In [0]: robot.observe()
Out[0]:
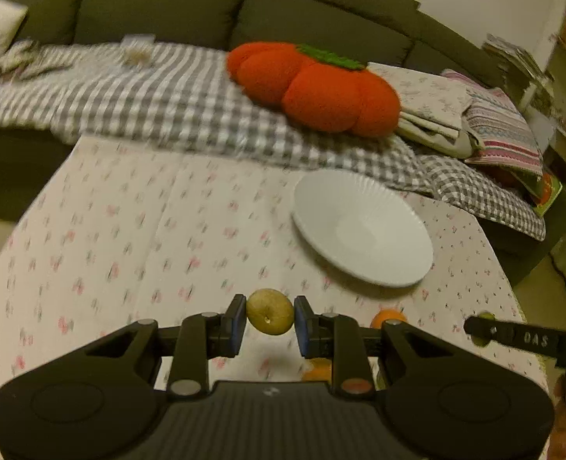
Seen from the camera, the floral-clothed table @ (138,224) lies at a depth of 32.0 cm.
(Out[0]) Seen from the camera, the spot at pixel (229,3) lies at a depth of 71.9 cm.
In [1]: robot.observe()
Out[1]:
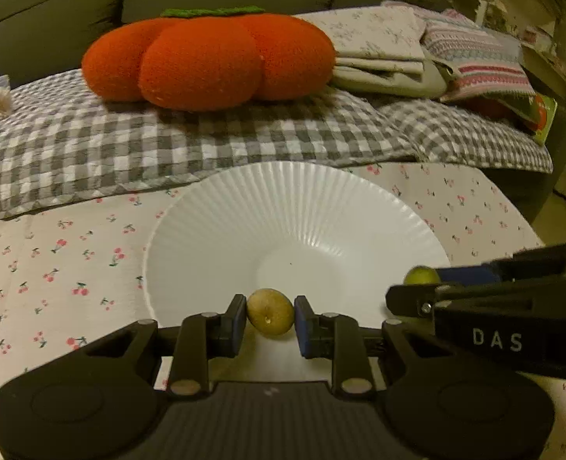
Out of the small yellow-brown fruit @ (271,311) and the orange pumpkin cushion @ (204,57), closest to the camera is the small yellow-brown fruit.
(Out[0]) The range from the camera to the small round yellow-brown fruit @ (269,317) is 14.2 cm.
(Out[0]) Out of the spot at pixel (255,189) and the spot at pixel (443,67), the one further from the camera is the spot at pixel (443,67).
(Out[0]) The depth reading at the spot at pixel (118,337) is 8.1 cm.
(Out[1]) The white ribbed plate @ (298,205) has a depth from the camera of 25.6 cm.
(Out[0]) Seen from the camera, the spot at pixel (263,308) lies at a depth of 14.3 cm.
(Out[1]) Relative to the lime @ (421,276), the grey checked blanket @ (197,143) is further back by 12.8 cm.
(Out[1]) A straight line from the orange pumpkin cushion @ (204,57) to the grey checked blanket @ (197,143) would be 9.3 cm long.
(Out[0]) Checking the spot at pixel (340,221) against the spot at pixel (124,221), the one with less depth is the spot at pixel (124,221).
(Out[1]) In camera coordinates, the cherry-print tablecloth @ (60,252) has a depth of 21.1 cm.
